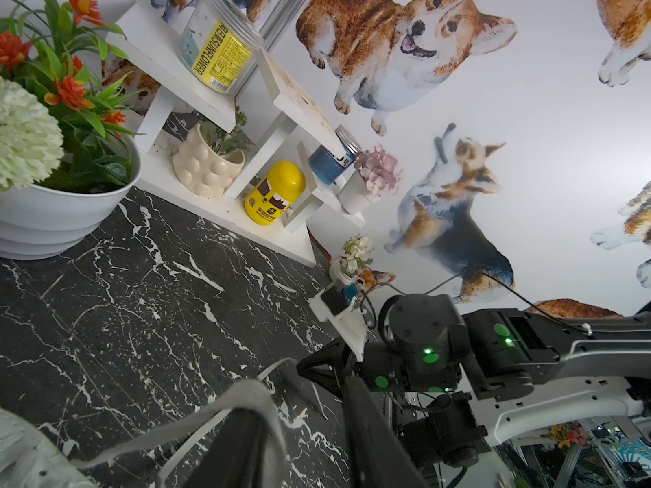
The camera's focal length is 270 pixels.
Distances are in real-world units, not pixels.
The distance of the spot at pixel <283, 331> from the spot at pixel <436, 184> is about 47.9 centimeters.
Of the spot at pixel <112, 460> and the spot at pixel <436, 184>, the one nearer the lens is the spot at pixel <112, 460>.
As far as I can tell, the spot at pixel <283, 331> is 45.2 centimeters from the camera.
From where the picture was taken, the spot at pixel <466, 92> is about 59.6 centimeters away.
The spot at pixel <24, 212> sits 18.3 centimeters from the camera.
